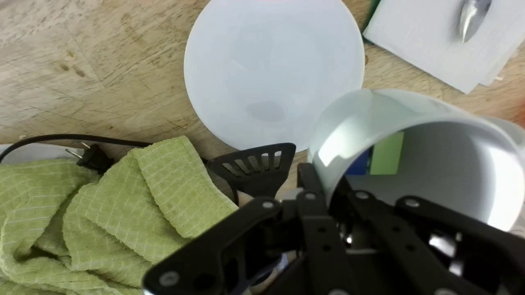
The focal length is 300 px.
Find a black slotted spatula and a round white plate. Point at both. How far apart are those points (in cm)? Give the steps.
Black slotted spatula: pixel (257, 176), depth ≈ 33.4 cm
Round white plate: pixel (271, 53), depth ≈ 28.3 cm
Gap across the image ≈ 12.1 cm
Depth gap = 33.4 - 28.3 = 5.1 cm
Distance = √(gap across the image² + depth gap²) = √(12.1² + 5.1²) = 13.1 cm
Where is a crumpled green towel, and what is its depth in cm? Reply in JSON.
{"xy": [119, 217], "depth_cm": 29.3}
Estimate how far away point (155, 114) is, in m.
0.31
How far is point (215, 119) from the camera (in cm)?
30.2
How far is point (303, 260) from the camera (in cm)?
8.9
